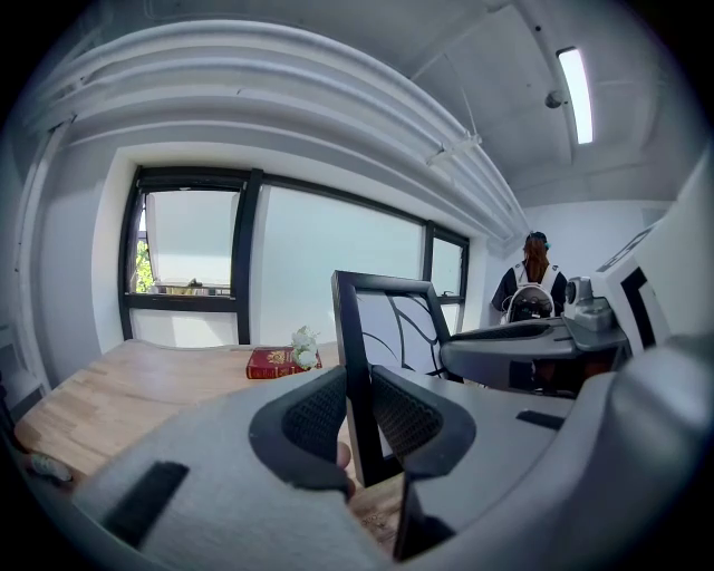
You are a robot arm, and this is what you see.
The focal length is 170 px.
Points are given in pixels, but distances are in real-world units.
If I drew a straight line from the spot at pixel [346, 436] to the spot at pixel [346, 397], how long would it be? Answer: Straight line: 359 mm.
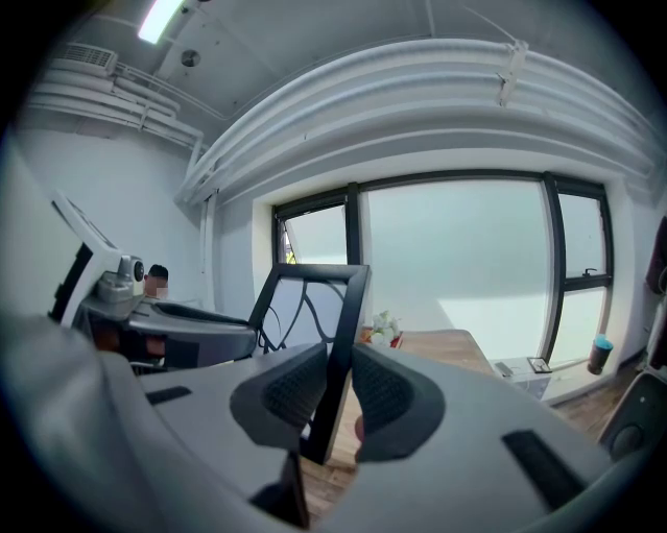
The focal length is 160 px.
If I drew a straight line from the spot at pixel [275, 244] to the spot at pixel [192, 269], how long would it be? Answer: Straight line: 1164 mm.
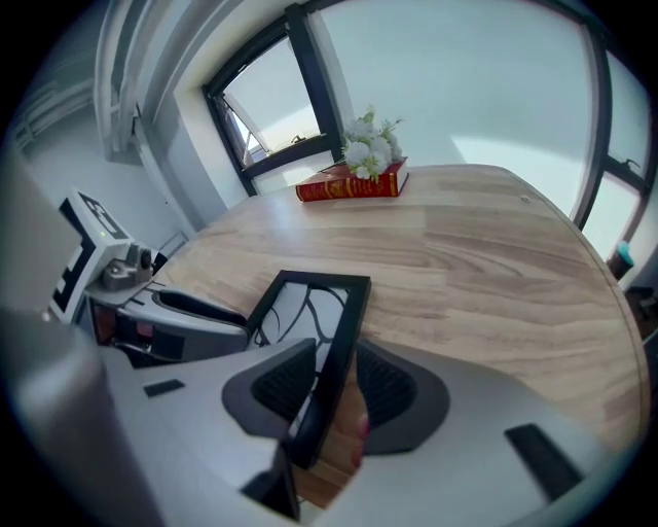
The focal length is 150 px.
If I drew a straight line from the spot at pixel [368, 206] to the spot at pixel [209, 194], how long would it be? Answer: Straight line: 1427 mm.
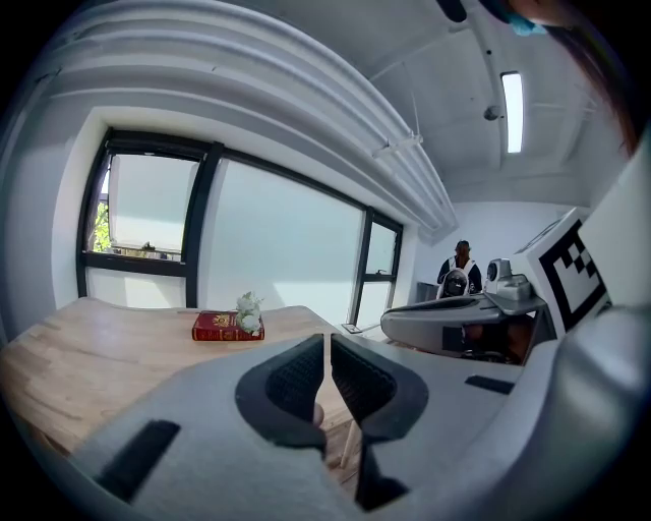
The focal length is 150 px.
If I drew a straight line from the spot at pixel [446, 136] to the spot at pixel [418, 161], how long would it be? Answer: Straight line: 1649 mm.
